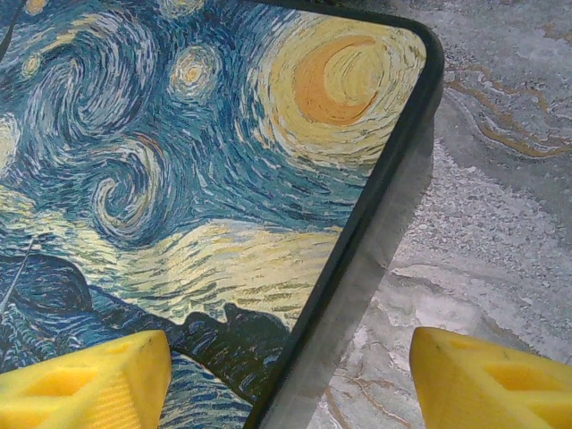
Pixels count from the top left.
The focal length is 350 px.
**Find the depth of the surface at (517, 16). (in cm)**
16.1 cm

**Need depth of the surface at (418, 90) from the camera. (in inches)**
3.2 in

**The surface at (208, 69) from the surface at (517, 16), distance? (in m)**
0.149 m

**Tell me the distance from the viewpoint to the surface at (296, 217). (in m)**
0.087 m

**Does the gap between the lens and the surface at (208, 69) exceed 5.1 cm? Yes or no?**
yes

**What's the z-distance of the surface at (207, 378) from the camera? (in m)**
0.086 m

